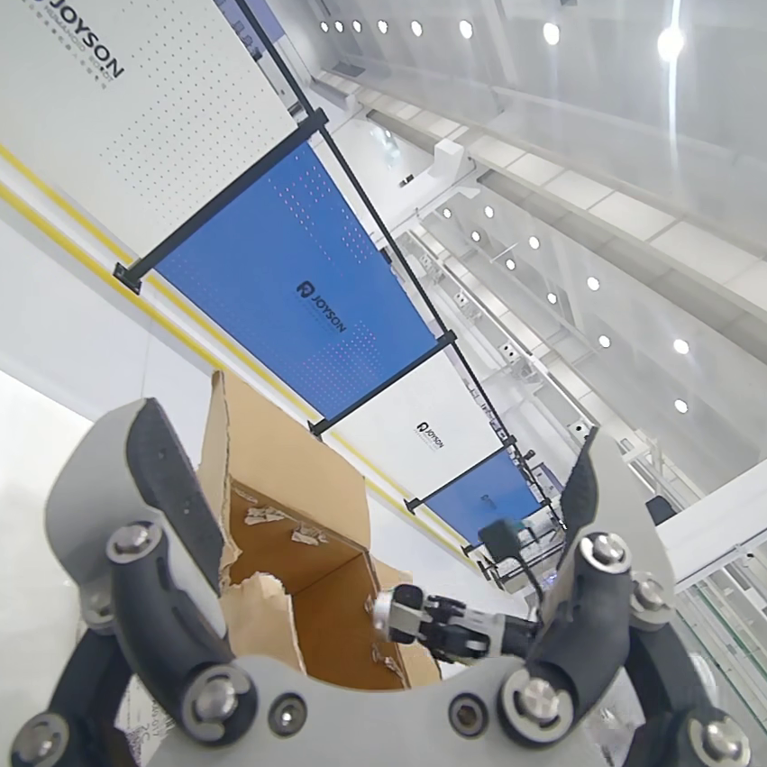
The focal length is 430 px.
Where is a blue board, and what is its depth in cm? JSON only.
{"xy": [287, 271], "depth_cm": 223.0}
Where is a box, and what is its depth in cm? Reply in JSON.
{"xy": [291, 506], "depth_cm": 50.2}
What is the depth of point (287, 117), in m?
1.79
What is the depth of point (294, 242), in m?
2.15
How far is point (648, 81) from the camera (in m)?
7.01
